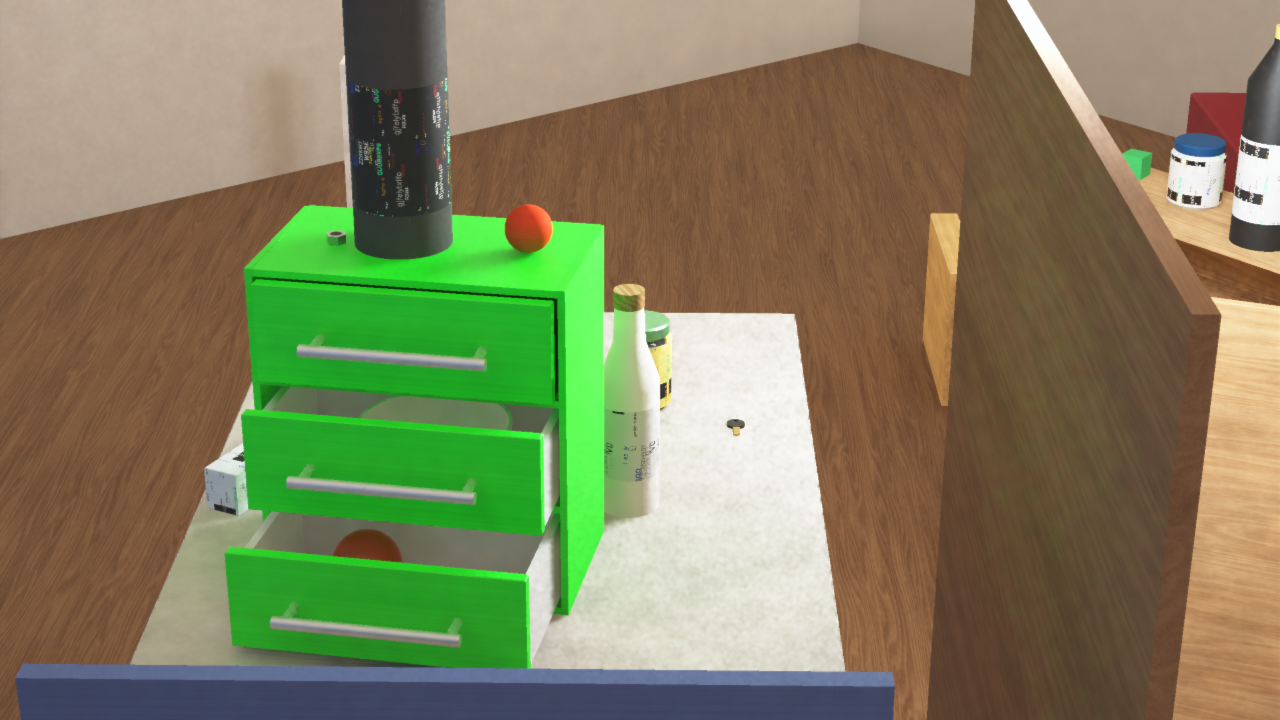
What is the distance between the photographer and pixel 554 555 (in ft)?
6.315

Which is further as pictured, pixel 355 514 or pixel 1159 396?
pixel 355 514

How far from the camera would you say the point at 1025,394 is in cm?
210.4

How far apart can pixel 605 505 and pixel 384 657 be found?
13.70 inches

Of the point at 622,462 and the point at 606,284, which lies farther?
the point at 606,284

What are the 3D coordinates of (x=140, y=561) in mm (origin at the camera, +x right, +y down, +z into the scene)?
(-851, 343, 3655)

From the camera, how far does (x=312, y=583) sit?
6.043 ft

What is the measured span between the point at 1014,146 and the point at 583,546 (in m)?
0.612

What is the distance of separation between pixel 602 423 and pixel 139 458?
7.130 feet

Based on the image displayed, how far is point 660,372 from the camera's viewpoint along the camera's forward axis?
7.636 feet

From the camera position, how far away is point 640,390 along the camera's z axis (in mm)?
2070

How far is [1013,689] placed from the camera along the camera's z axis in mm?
2160

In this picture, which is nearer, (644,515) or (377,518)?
(377,518)

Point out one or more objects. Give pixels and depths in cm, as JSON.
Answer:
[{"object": "nut", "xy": [336, 238], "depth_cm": 191.9}, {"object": "bottle", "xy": [630, 412], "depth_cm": 207.7}]

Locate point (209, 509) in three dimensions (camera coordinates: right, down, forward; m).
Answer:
(-0.428, 0.149, 2.136)

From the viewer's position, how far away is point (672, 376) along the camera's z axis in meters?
2.438

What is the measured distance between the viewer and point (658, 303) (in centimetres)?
473.4

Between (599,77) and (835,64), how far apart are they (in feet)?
2.677
